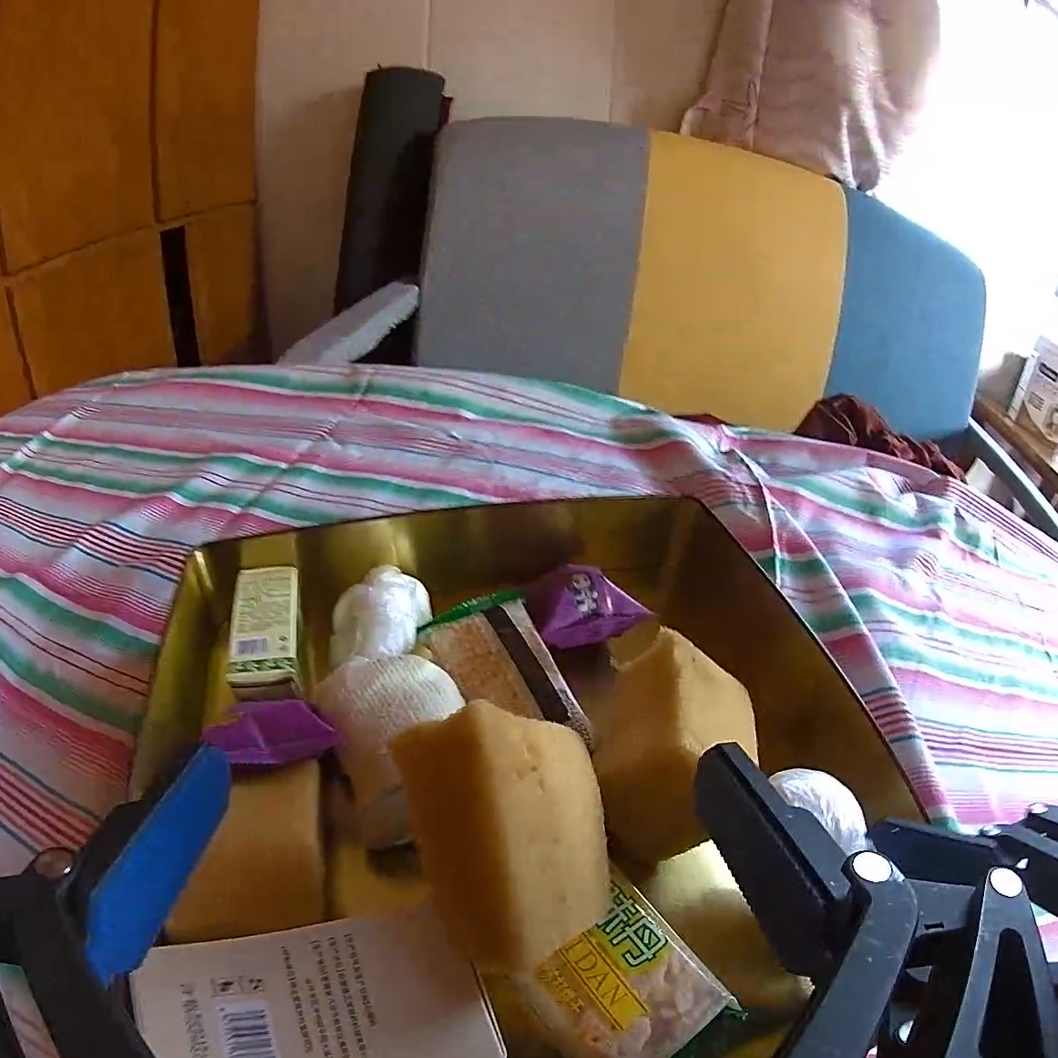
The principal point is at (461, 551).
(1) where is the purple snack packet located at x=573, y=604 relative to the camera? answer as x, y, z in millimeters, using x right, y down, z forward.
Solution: (52, 12, 254)
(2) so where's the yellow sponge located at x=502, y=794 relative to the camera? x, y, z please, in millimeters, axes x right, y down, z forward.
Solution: (10, 49, 122)
